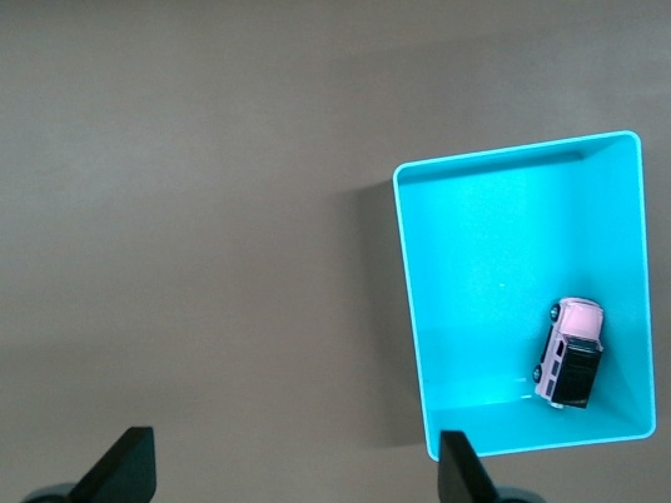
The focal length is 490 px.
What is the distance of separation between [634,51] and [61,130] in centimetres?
58.6

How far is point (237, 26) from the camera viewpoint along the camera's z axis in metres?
0.49

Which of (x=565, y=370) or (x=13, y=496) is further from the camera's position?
(x=13, y=496)

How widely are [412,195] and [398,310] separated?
0.405ft

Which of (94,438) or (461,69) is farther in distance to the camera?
(94,438)

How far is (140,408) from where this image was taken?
54.3 centimetres

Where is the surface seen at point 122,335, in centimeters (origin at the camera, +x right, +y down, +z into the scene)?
(-23.7, 9.4, 53.3)

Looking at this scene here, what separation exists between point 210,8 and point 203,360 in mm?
368

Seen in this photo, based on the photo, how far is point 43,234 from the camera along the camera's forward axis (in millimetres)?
521

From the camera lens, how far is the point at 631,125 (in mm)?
489

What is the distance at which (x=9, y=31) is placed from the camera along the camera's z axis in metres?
0.49

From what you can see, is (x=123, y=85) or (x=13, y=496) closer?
(x=123, y=85)

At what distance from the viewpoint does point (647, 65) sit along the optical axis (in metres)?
0.48

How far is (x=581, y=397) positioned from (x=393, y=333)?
0.20 m

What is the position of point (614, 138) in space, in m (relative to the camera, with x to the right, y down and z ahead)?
(0.239, -0.097, 0.415)

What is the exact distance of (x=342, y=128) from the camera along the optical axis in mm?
500

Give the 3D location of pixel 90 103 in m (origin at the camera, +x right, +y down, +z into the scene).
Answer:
(-0.253, -0.153, 0.500)

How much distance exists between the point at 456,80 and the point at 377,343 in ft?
0.94

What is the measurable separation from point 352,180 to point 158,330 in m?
0.27

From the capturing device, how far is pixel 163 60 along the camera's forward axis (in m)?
0.49

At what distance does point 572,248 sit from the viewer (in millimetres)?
509
